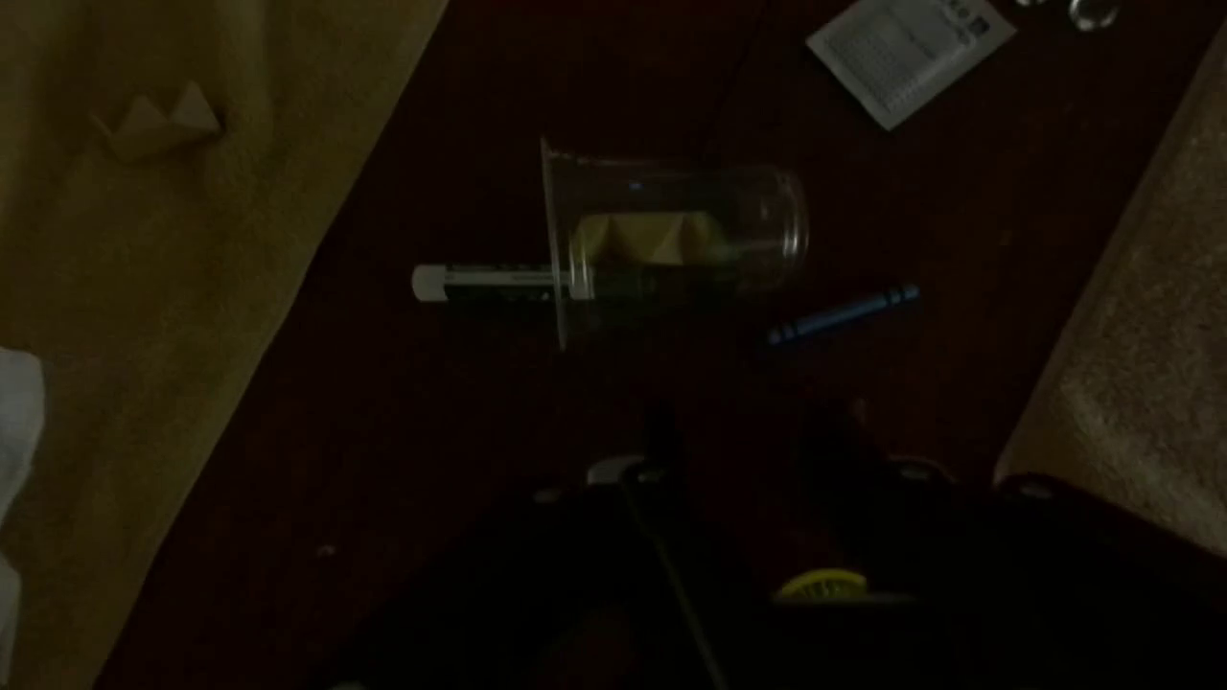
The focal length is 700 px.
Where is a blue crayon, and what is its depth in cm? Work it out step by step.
Pixel: (811, 324)
Edge pixels: (767, 338), (919, 290)
Size in the image = √((919 − 767)² + (338 − 290)²) = 159 px
Real size ≈ 7.5 cm
Distance from the camera = focal length × real size ÷ size in the image = 700 × 7.5 ÷ 159 = 33.0 cm
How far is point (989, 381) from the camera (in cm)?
32.5
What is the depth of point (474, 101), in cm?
38.1
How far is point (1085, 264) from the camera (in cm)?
32.5
